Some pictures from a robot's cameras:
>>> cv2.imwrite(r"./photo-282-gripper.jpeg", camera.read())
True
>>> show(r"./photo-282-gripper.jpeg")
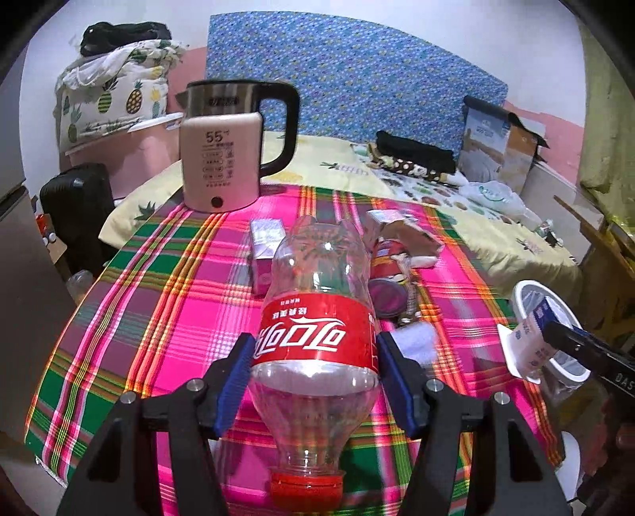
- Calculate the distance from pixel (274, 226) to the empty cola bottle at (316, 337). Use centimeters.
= 18.5
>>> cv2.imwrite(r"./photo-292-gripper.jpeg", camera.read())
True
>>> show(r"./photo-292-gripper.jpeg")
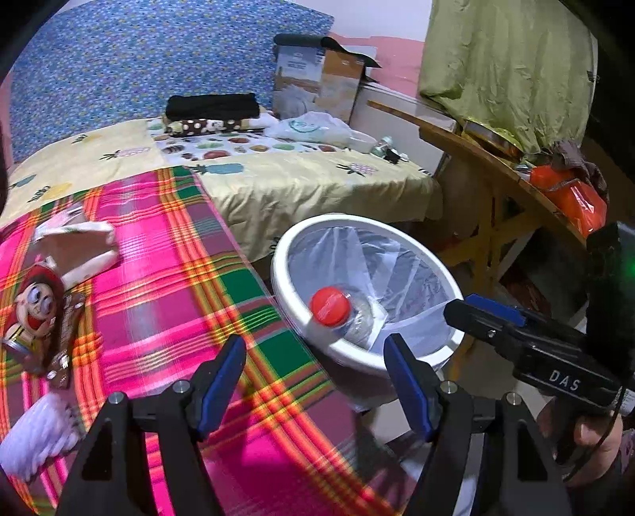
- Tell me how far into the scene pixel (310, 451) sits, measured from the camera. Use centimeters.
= 13.0
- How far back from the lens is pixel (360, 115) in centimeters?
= 117.4
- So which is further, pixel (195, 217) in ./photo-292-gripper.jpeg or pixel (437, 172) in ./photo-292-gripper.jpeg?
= pixel (437, 172) in ./photo-292-gripper.jpeg
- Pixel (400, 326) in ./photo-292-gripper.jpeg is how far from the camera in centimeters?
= 36.6
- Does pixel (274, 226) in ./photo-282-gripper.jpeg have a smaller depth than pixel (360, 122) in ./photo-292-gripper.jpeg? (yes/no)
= yes
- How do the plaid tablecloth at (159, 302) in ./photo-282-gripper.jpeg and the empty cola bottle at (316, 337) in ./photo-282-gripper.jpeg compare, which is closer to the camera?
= empty cola bottle
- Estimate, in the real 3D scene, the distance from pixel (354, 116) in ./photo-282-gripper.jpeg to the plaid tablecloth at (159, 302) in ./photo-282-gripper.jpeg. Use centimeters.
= 139.0
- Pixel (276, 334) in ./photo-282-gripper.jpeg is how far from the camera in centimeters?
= 9.6
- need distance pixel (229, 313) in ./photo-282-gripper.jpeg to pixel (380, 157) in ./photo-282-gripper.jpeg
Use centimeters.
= 106.8
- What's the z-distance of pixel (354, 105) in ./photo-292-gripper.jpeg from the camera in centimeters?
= 116.9
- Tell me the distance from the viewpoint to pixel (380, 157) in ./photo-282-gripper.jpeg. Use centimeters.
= 103.0
